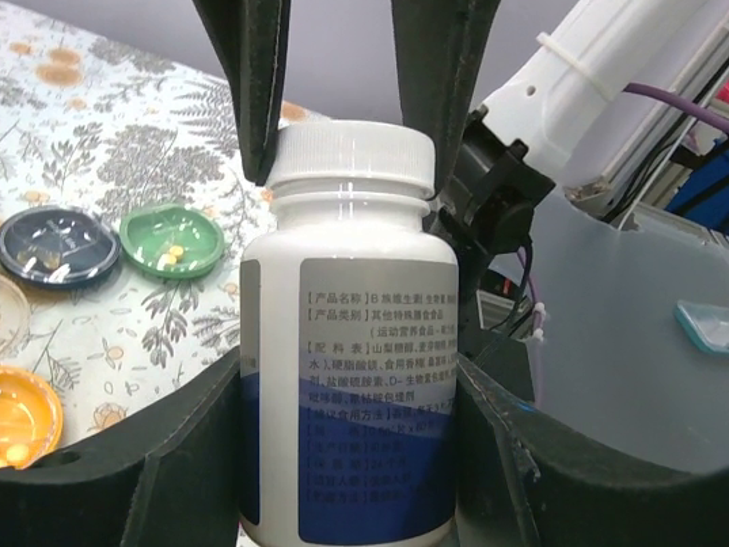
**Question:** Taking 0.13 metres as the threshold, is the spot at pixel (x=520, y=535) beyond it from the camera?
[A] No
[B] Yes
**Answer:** A

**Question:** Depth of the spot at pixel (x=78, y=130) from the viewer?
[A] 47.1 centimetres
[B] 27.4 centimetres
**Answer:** A

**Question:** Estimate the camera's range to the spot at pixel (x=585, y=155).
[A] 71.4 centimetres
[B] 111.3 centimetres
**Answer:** A

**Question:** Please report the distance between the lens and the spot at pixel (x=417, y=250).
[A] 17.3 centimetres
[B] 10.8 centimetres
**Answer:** B

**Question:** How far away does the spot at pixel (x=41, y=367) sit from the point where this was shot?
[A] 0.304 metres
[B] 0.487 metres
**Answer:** A

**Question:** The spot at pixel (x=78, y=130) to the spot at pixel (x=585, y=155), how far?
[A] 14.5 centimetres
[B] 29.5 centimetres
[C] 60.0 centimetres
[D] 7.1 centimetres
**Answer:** C

